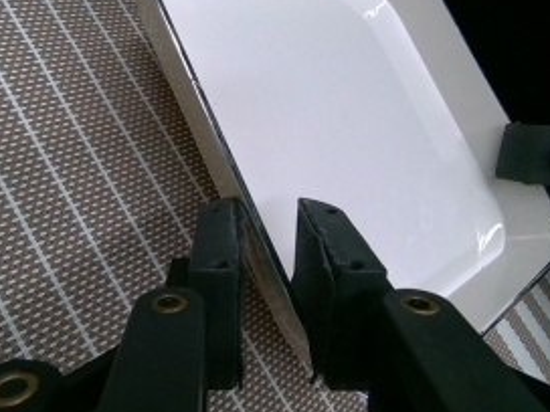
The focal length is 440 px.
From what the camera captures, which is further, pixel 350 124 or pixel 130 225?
pixel 350 124

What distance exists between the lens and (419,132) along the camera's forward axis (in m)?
0.198

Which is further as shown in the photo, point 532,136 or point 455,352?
point 532,136

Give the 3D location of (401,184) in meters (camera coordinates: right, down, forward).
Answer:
(0.050, -0.008, 0.182)

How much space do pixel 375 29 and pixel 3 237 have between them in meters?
0.174

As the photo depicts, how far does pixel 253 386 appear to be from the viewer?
11.9cm

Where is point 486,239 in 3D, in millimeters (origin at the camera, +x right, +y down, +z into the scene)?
(92, 15, 202)

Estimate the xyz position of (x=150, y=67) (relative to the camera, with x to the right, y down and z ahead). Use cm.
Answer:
(-4.2, -4.6, 14.5)

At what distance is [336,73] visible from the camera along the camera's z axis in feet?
0.594

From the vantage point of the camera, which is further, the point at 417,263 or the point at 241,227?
the point at 417,263

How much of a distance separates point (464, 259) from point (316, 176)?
7.8 centimetres

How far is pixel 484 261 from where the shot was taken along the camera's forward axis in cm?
19.6

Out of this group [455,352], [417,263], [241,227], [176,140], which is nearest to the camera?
[455,352]

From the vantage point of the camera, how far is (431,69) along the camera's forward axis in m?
0.209

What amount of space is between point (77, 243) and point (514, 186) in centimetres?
18.4

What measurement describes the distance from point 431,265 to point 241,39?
0.111 meters

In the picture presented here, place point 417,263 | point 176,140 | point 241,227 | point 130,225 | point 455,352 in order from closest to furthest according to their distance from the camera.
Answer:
point 455,352
point 241,227
point 130,225
point 176,140
point 417,263

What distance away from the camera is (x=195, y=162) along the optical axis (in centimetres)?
13.7

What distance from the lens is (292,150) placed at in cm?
15.1

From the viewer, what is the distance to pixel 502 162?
0.193 meters

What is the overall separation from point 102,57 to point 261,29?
0.202ft

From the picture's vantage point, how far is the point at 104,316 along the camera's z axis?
4.07 inches

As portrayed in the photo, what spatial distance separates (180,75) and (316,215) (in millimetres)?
48
